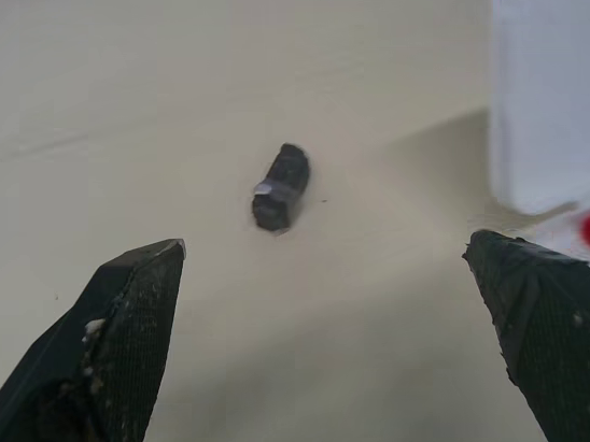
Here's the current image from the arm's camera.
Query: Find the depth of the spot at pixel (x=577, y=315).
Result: The camera is 2.6 inches from the spot at pixel (x=577, y=315).
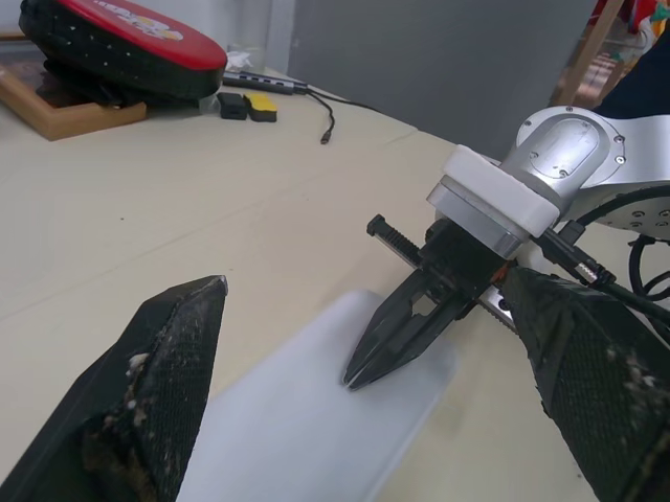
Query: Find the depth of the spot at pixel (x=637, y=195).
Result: The camera is 8.2 inches from the spot at pixel (x=637, y=195).
